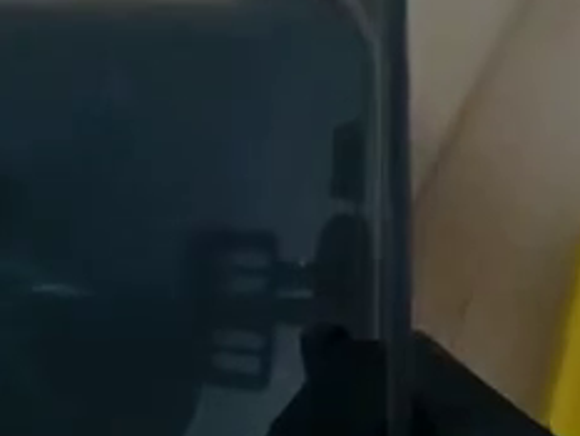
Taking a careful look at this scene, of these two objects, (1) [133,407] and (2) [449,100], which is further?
(2) [449,100]

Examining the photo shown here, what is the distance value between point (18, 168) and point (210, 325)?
2.75 inches

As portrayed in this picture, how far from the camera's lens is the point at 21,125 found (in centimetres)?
22.8

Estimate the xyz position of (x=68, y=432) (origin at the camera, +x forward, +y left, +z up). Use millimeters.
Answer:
(226, 62, -60)

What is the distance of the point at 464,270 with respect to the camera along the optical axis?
0.909 feet

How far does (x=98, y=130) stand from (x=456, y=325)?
5.40 inches

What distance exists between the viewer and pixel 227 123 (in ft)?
0.72

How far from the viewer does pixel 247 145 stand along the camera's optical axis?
0.22 metres

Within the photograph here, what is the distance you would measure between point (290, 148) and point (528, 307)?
0.364ft

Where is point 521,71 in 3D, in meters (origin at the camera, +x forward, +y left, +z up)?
(0.273, -0.079, 0.050)

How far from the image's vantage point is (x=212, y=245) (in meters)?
0.22

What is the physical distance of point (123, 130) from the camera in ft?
0.73

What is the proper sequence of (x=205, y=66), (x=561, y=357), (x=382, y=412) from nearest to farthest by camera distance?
(x=382, y=412), (x=205, y=66), (x=561, y=357)

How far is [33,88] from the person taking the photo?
0.23 metres

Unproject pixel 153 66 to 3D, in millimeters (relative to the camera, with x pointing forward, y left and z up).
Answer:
(221, 37, 41)

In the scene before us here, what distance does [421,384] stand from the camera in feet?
0.28

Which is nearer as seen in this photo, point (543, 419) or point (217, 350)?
point (217, 350)

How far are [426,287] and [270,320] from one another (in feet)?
0.27

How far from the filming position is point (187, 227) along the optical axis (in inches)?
8.73

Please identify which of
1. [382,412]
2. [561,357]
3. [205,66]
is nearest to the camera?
[382,412]

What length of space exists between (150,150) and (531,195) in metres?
0.13

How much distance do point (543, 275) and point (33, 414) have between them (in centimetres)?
16.9

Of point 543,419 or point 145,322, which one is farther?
point 543,419
